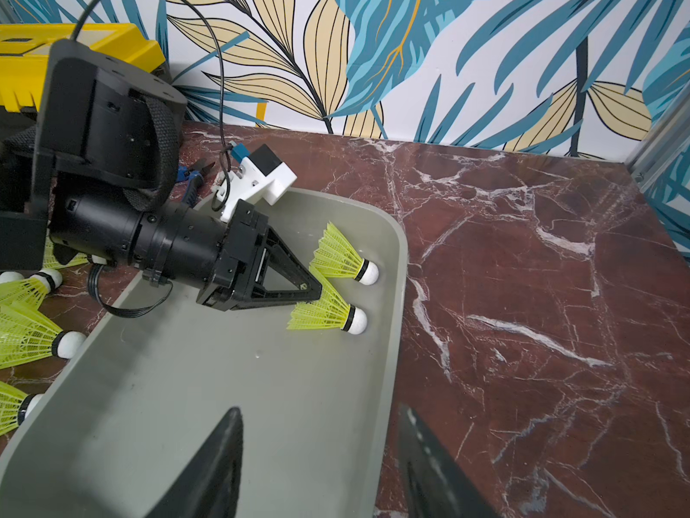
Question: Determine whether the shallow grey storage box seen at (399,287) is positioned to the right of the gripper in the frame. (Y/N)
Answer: Y

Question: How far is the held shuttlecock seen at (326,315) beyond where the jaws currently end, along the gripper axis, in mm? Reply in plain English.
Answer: Depth-wise, along the approach, the held shuttlecock seen at (326,315) lies in front of the fingers by 169 mm.

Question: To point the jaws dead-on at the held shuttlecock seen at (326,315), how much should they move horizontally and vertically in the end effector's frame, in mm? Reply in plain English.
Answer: The in-plane displacement from the gripper axis to the held shuttlecock seen at (326,315) amounts to 6 mm right and 89 mm down.

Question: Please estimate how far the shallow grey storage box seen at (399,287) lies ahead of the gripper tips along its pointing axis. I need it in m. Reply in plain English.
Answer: The shallow grey storage box seen at (399,287) lies ahead of the gripper tips, along the gripper axis, by 0.167 m.

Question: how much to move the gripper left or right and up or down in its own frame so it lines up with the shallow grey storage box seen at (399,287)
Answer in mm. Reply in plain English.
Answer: To line the gripper up with the shallow grey storage box seen at (399,287) in its own frame, it should move 73 mm right and 57 mm down.

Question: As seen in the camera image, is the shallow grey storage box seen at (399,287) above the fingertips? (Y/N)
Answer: Y.

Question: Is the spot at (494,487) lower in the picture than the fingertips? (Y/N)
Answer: Y.

